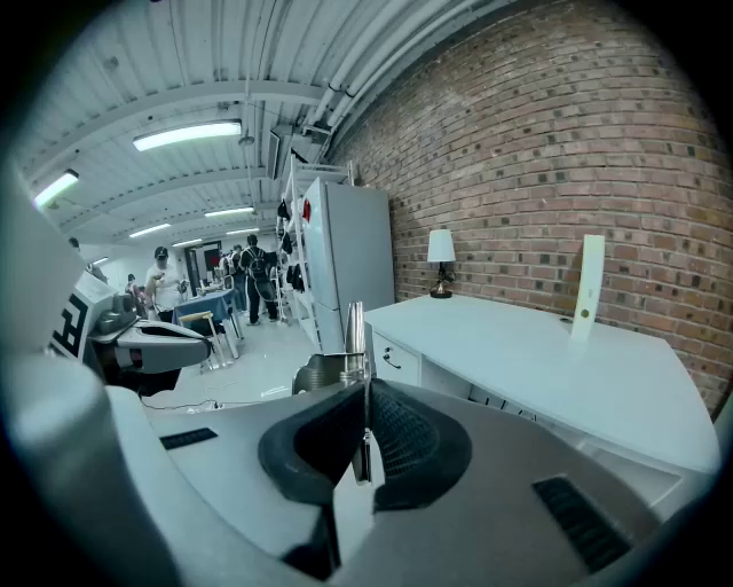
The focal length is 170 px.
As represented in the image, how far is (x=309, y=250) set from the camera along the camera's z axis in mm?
1293

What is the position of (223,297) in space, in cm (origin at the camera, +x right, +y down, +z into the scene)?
(-164.0, 3.9, 161.9)

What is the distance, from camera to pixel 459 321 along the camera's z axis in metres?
0.635

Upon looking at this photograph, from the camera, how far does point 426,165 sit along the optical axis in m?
0.947

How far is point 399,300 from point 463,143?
119.9 centimetres

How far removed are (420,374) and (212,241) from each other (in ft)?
18.302

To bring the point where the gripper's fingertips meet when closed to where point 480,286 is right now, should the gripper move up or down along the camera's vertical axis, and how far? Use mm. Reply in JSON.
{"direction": "up", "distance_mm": 96}

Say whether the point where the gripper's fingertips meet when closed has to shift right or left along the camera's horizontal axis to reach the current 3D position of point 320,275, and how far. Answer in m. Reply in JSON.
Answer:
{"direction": "left", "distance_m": 0.343}

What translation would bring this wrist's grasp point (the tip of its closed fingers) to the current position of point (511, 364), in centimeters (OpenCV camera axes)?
(37.0, 12.6, 24.6)

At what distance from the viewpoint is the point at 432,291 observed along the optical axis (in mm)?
1001

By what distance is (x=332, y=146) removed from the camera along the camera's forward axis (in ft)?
6.453

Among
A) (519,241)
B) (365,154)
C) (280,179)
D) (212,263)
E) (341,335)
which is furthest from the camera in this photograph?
(212,263)

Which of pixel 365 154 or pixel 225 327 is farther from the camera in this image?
pixel 225 327

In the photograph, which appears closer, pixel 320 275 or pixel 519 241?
pixel 519 241

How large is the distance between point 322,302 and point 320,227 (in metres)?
0.547

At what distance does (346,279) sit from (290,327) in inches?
75.07

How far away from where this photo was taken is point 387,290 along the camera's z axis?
1347 millimetres

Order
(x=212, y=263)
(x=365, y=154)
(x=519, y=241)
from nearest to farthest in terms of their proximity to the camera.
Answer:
1. (x=519, y=241)
2. (x=365, y=154)
3. (x=212, y=263)

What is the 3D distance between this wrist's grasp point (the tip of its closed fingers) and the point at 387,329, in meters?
0.542

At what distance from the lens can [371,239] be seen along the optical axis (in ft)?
3.944

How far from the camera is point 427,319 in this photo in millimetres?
697

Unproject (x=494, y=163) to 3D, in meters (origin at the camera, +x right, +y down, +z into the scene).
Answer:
(0.612, -0.642, 0.620)

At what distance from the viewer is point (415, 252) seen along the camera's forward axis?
1.209 m

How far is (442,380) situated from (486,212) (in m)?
0.819

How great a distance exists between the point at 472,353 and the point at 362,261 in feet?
2.998

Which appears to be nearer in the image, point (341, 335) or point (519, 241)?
point (519, 241)

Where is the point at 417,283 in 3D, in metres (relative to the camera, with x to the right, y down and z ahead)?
(0.355, -0.076, 1.251)
